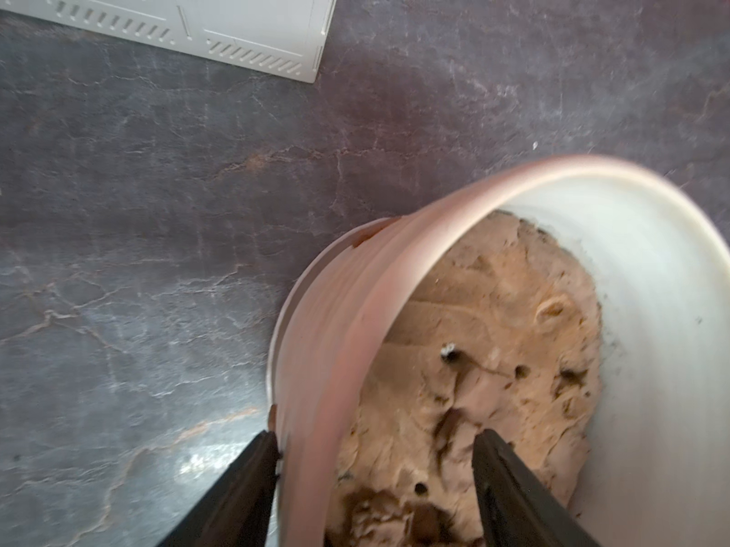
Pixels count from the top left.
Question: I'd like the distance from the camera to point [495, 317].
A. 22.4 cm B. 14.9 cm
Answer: B. 14.9 cm

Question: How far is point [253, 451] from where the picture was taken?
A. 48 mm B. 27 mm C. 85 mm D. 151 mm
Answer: C. 85 mm

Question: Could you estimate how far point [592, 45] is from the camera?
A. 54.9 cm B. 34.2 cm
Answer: B. 34.2 cm

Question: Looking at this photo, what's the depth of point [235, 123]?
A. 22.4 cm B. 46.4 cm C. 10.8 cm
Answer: A. 22.4 cm

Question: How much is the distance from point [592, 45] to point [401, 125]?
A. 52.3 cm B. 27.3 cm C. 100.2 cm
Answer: B. 27.3 cm

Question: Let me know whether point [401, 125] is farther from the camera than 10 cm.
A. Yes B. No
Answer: A. Yes

